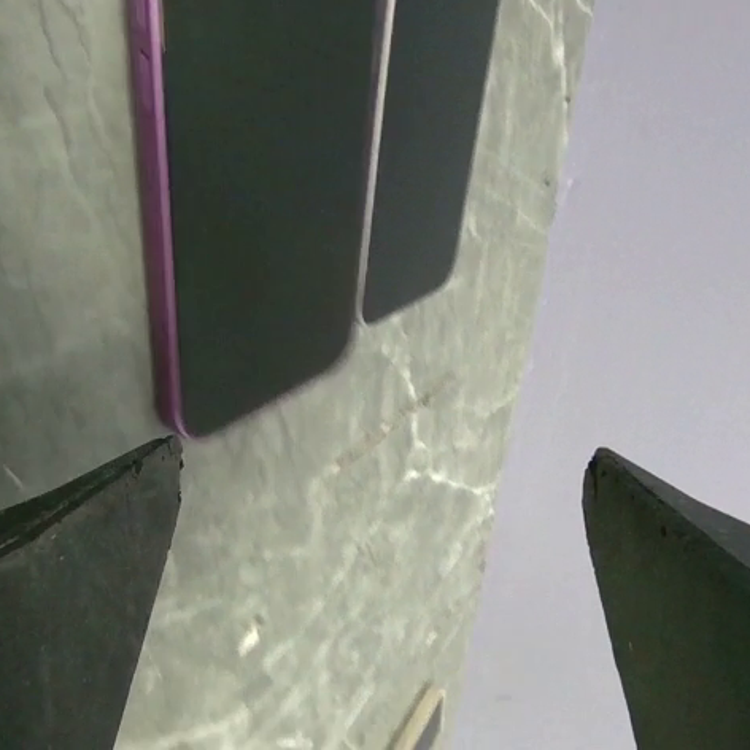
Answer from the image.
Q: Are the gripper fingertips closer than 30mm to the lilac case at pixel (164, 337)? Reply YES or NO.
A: NO.
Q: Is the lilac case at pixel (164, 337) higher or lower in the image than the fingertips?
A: Higher.
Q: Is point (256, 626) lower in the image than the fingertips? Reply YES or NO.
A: YES.
